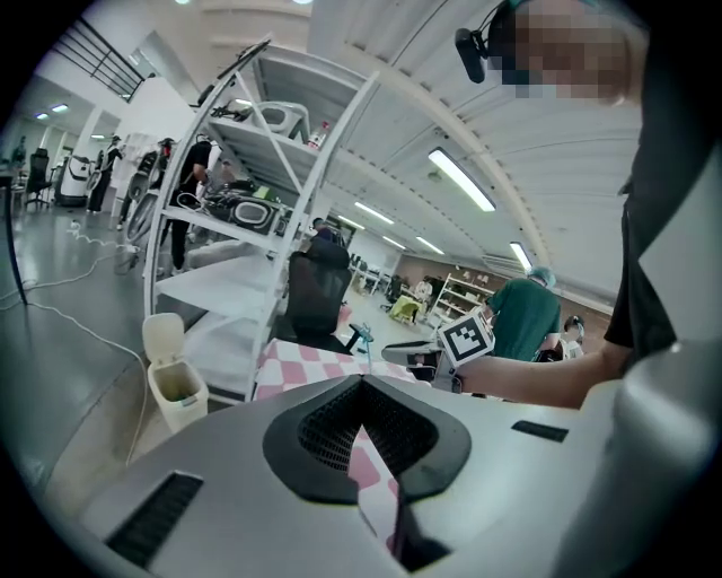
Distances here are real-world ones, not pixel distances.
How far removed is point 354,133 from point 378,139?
15.76 inches

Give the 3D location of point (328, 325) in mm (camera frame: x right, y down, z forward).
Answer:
(-251, 284, 1341)

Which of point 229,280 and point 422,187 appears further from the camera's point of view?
point 422,187

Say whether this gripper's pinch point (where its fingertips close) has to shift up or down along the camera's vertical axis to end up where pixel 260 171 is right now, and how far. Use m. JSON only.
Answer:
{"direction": "up", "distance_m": 0.933}

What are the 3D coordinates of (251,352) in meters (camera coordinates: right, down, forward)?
(-0.809, 0.464, 1.099)

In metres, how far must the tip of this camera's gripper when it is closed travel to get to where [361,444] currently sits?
0.357

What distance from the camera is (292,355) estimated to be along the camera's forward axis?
481 mm

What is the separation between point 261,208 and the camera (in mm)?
727

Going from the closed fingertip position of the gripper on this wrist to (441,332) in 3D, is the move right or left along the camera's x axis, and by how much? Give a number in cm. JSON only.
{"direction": "right", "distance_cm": 11.9}

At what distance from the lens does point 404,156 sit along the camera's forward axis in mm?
2226

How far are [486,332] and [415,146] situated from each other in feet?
8.972

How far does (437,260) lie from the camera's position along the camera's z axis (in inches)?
183.90

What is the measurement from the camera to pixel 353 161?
278.6 centimetres

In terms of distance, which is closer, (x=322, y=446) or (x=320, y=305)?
(x=322, y=446)

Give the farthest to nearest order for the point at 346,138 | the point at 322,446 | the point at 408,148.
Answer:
1. the point at 346,138
2. the point at 408,148
3. the point at 322,446

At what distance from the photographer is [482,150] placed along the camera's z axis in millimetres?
1304

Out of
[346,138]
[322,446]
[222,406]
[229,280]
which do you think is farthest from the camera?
[346,138]

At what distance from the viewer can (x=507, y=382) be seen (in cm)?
20.3

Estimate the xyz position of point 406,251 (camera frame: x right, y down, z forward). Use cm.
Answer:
(137.8, -116.3, 486.9)

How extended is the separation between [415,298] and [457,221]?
2139 mm

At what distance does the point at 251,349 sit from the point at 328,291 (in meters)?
0.752

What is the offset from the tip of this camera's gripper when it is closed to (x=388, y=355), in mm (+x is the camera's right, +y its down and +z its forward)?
(48, 73, 208)

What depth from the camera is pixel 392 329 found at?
11.652ft

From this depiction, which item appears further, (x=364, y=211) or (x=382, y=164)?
(x=364, y=211)

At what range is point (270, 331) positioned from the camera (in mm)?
1342

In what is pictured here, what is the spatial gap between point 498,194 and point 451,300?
2954mm

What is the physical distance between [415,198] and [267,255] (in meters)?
3.045
